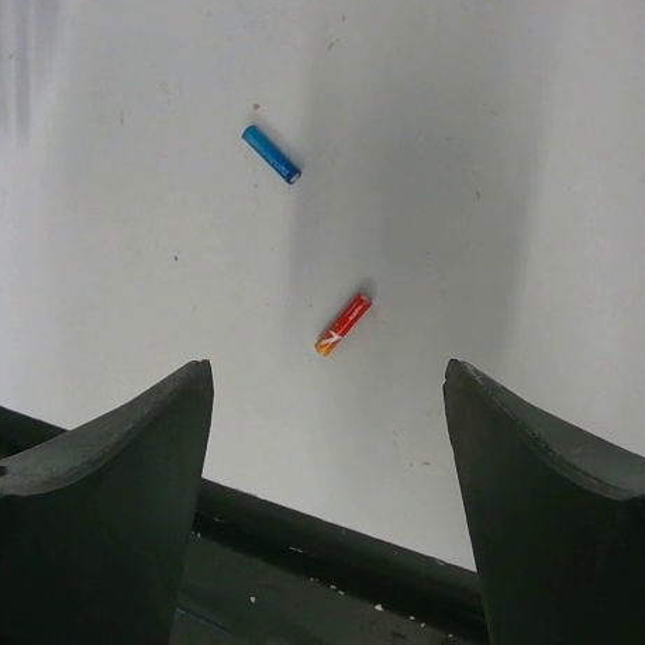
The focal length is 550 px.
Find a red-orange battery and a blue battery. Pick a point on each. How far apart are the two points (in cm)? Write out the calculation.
Red-orange battery: pixel (361, 303), depth ≈ 31.3 cm
Blue battery: pixel (261, 144), depth ≈ 32.5 cm
Difference across the image ≈ 11.1 cm
Depth difference = 32.5 − 31.3 = 1.2 cm
Distance = √(difference across the image² + depth difference²) = √(11.1² + 1.2²) = 11.2 cm
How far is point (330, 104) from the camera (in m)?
0.314
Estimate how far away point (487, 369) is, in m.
0.297
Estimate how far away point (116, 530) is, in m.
0.086
